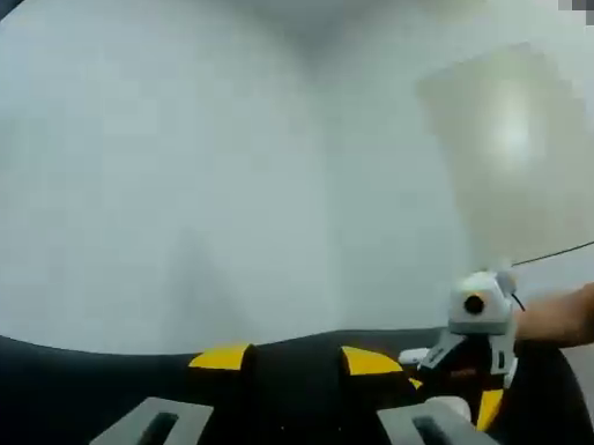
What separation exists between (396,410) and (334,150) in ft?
3.48

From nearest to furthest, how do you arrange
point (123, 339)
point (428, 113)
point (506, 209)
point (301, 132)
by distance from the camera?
point (123, 339) → point (506, 209) → point (428, 113) → point (301, 132)

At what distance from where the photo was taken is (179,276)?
541mm

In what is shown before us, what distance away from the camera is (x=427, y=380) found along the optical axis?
19.1cm

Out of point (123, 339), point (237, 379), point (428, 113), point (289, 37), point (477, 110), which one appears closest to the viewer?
point (237, 379)

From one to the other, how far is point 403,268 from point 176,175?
29.29 inches

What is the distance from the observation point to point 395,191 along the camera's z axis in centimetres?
80.8

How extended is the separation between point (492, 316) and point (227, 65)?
107.3cm

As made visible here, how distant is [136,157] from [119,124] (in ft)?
0.39

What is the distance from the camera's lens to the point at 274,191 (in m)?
0.81

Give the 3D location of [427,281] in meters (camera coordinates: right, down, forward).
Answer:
(0.408, 0.180, 0.674)

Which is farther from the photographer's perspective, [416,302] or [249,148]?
[249,148]

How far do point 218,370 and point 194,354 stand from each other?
53.9 cm

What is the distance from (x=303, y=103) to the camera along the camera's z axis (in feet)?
3.48

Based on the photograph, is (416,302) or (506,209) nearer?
(506,209)

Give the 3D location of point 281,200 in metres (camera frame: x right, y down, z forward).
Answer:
(-0.052, -0.074, 0.823)

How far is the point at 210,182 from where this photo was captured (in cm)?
66.4

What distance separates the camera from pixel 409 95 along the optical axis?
2.640ft

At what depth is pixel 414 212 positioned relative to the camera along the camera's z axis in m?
0.75

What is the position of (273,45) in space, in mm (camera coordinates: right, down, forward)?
(-123, -933, 1039)

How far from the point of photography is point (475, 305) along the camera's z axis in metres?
0.20

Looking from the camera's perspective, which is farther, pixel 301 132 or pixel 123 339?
pixel 301 132

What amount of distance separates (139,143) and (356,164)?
77.7 centimetres
